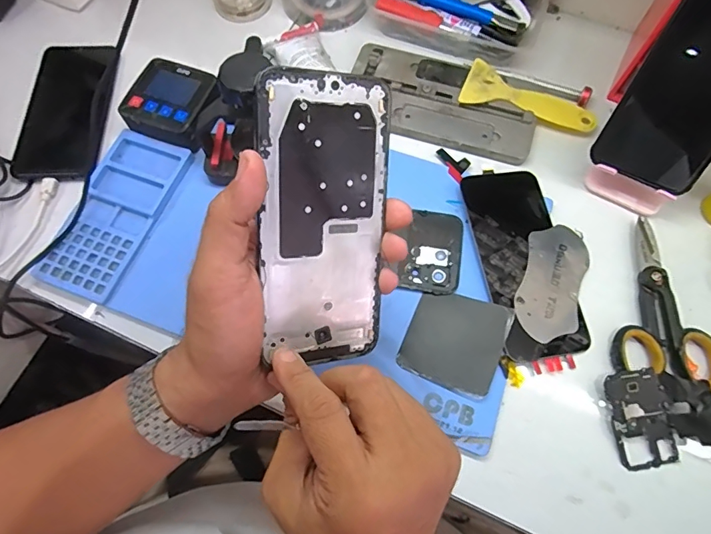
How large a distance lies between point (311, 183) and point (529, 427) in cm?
24.3

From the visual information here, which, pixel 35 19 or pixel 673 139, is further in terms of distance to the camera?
pixel 35 19

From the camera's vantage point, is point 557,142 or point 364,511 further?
point 557,142

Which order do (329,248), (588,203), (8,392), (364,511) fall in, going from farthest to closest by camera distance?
1. (8,392)
2. (588,203)
3. (329,248)
4. (364,511)

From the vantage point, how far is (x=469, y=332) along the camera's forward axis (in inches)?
13.92

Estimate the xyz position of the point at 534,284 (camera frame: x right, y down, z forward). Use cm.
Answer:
(14.2, 1.4, 36.5)

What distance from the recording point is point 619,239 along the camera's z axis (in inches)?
15.02

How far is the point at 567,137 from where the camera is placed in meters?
0.415

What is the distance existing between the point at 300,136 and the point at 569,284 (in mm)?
255

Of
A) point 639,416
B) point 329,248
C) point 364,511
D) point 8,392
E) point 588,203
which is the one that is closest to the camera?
point 364,511

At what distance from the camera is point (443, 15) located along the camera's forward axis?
451mm

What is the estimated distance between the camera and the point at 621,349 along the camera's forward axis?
13.50 inches

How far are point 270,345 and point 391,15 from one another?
0.352 metres

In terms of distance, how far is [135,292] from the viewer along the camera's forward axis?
1.239ft

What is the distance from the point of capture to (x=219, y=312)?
22.2cm

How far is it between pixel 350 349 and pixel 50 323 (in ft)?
1.193

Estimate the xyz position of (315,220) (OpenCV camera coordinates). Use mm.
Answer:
(-22, -25, 248)

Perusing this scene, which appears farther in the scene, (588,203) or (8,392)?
(8,392)

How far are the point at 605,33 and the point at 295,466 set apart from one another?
1.659 ft

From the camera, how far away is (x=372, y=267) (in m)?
0.272

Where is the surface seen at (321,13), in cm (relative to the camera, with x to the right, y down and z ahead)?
(-3.5, -26.2, 47.3)

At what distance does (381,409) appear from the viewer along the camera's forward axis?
0.223 m

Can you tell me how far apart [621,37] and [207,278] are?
48.8cm
